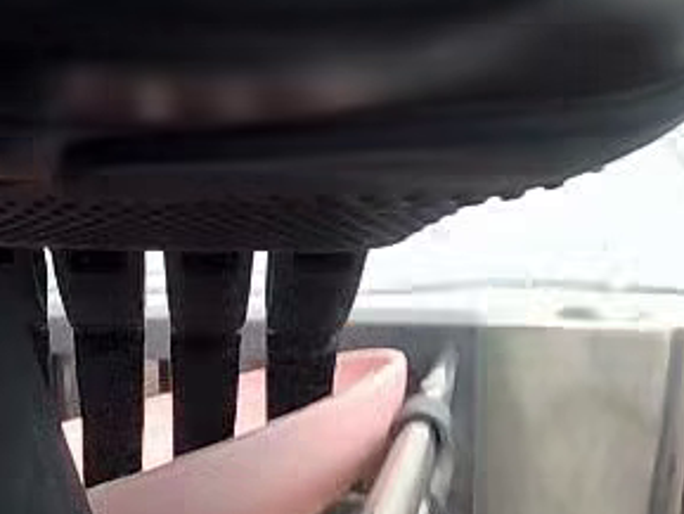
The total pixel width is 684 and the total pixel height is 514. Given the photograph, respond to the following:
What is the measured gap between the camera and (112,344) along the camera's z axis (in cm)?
14.1

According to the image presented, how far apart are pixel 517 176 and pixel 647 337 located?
0.24 m

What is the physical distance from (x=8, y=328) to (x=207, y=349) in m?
0.08

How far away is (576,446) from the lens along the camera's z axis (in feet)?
0.96

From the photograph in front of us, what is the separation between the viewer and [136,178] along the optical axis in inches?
2.54

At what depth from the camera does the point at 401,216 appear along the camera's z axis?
0.09 meters

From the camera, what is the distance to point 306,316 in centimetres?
13.9

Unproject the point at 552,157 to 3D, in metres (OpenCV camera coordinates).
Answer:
(0.018, -0.009, 0.071)

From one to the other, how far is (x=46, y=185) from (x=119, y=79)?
0.066ft

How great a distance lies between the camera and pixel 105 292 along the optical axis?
0.13 meters

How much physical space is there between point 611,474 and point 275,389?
180 mm

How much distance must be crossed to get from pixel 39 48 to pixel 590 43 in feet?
0.13

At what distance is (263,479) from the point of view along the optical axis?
0.14m

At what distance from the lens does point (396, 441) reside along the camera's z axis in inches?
6.20

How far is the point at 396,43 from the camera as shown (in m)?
0.05

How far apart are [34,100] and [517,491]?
0.928 feet

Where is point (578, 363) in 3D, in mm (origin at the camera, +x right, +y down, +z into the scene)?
(86, 41, 292)

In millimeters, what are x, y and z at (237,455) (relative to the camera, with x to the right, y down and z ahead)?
(-20, 38, 133)
